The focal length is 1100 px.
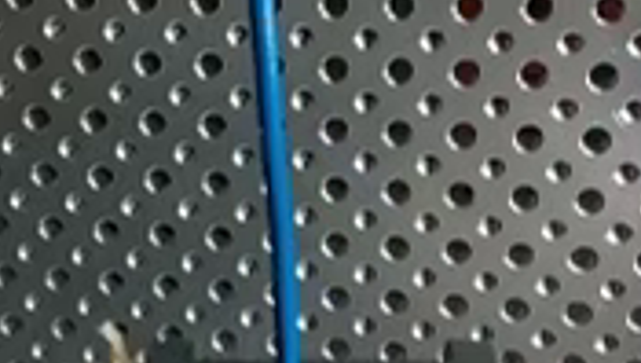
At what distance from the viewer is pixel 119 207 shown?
14.74 inches

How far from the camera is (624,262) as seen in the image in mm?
353

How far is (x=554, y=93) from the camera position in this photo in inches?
13.26

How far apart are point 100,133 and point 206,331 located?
0.260 ft

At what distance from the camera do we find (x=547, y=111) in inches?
13.35

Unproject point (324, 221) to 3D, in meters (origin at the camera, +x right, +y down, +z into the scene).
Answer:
(0.001, 0.013, 0.365)

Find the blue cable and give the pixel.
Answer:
[265,97]

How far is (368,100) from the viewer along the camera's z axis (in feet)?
1.138

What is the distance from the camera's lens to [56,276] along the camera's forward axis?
0.389m

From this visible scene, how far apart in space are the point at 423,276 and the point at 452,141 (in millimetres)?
49

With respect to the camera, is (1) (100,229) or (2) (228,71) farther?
(1) (100,229)

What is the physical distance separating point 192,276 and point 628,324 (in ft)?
0.484

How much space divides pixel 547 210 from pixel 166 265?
0.130 meters

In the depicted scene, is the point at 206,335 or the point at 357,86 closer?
the point at 357,86

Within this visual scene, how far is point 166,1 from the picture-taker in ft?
1.133

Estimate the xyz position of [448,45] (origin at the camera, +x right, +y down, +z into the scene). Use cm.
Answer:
(3.9, -4.1, 33.6)

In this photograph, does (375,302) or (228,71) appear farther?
(375,302)

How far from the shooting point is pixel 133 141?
365 millimetres
